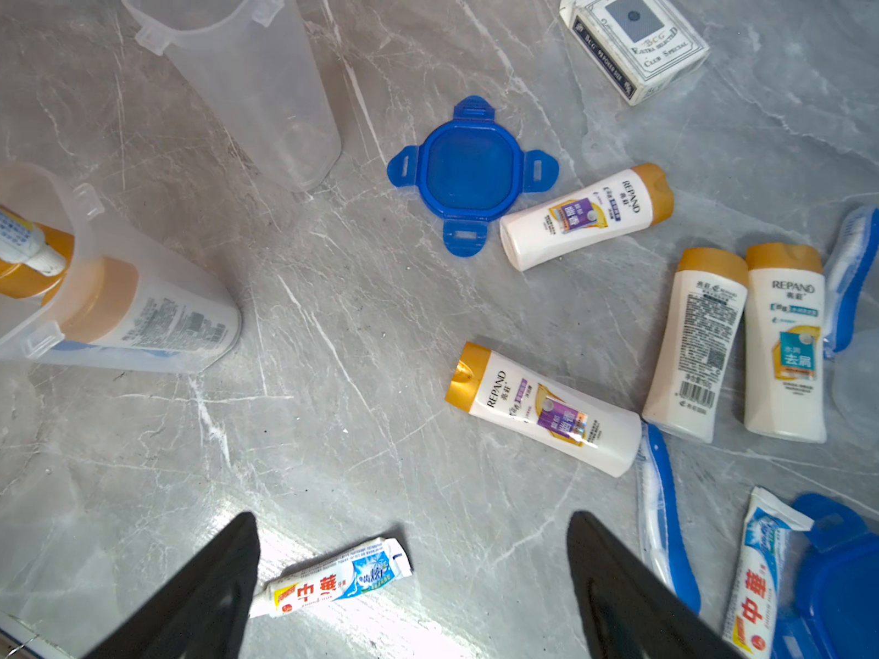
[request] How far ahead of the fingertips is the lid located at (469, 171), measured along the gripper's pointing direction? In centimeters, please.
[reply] Moving straight along its axis, the tool tip reaches the level of the lid located at (469, 171) after 25.0 centimeters.
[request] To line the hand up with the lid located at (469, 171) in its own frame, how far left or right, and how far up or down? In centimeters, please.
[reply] The sideways and vertical offset from the gripper's axis to the lid located at (469, 171) is 4.3 centimeters right and 5.6 centimeters up.
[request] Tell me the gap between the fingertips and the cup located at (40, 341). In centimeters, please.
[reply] The gap from the gripper tips to the cup located at (40, 341) is around 16.7 centimeters.
